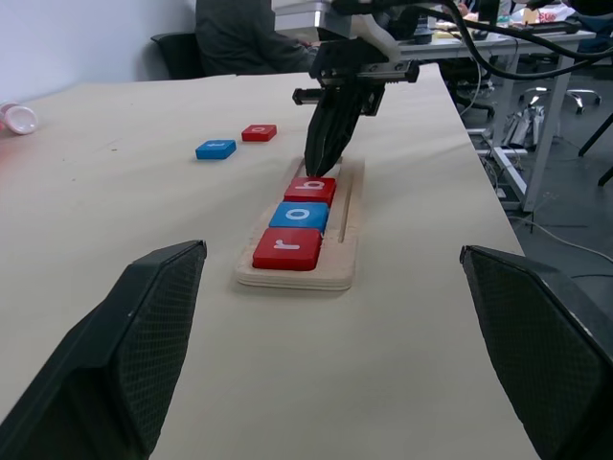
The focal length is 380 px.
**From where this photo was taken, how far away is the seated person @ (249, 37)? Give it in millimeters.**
About 1036 millimeters from the camera.

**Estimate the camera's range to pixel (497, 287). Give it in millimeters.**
Somewhere near 84 millimeters.

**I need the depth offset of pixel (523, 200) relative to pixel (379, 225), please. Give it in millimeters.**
It's 1225 millimeters farther away.

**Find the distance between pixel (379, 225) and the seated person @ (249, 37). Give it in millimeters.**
Just about 986 millimeters.

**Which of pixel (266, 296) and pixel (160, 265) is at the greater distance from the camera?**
That would be pixel (266, 296).

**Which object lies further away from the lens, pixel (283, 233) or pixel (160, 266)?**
Pixel (283, 233) is the more distant one.

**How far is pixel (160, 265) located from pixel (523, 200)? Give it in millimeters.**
About 1645 millimeters.

